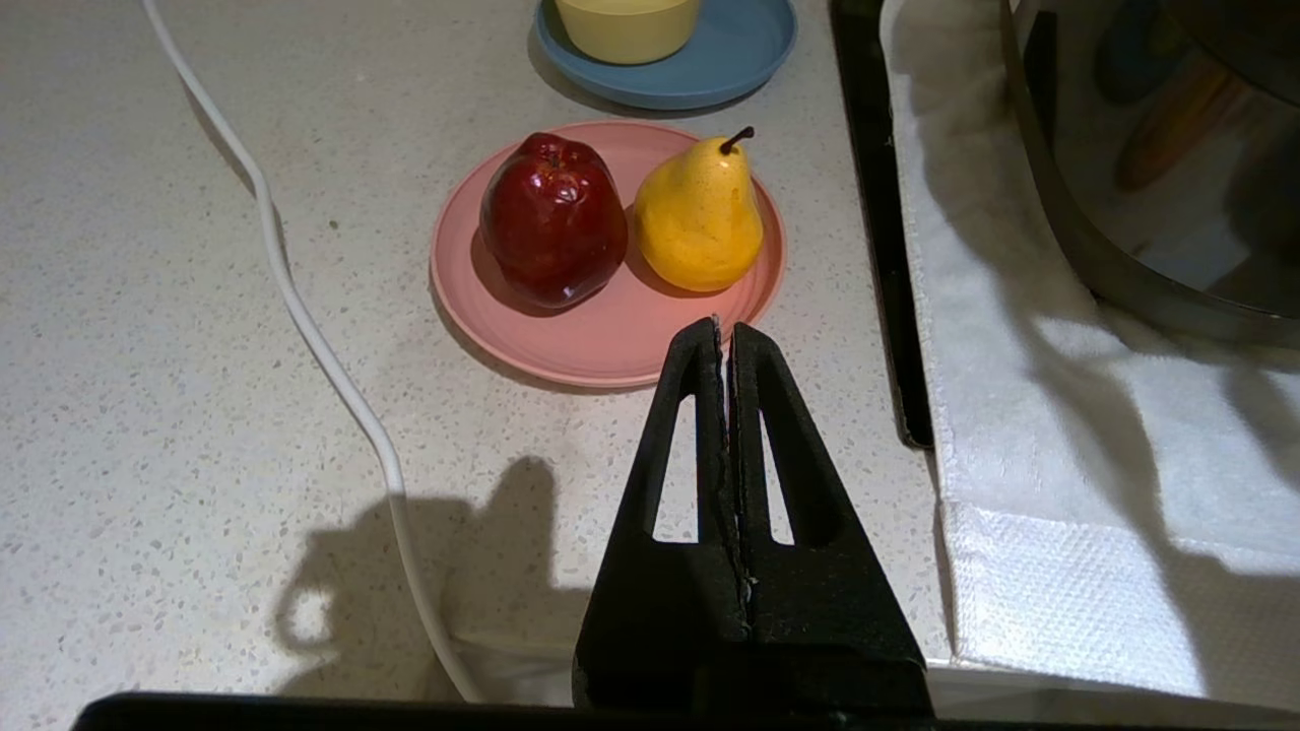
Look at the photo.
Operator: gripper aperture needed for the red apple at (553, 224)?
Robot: The real width of the red apple at (553, 224) is roughly 6.4 cm.
